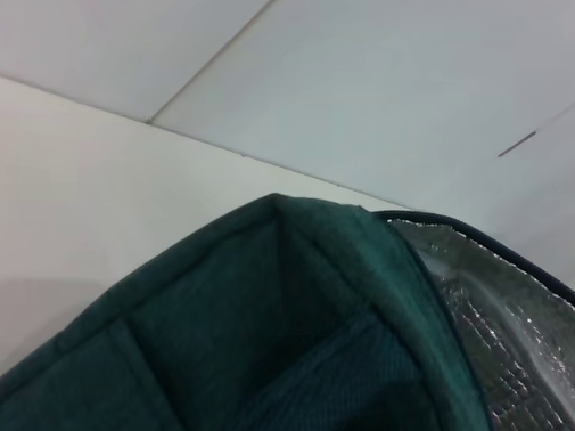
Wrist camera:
Question: Range to the point at 246,7? Round it. Say it as you would aloud.
Answer: thirty-nine centimetres

Question: Range to the point at 182,226? Round it. Say it as you would aloud.
Answer: forty-three centimetres

Question: Range to the point at 300,14? Round it. Say it as you would aloud.
Answer: forty-one centimetres

Question: Range to the point at 261,33? Round it. Say it as you would aloud.
Answer: forty-two centimetres

